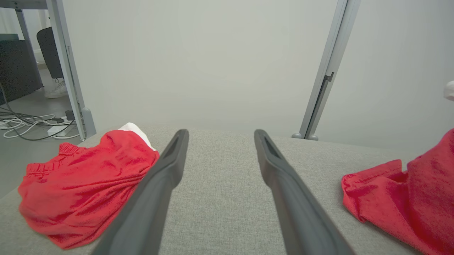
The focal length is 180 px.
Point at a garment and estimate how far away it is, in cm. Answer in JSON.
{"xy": [76, 188], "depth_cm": 18.5}
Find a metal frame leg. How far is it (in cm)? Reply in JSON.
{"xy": [54, 14], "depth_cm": 66.3}
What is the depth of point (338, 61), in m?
0.61
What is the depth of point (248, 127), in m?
0.75
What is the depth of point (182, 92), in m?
0.71
